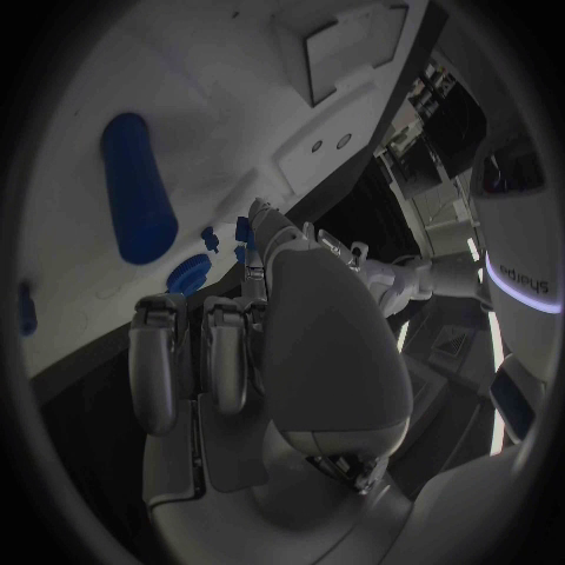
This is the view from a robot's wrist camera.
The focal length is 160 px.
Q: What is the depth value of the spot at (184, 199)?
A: Roughly 93mm.
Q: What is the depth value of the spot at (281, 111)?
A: Roughly 81mm.
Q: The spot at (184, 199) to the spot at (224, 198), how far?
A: They're about 40mm apart.
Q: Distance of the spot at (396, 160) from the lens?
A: Roughly 1004mm from the viewpoint.
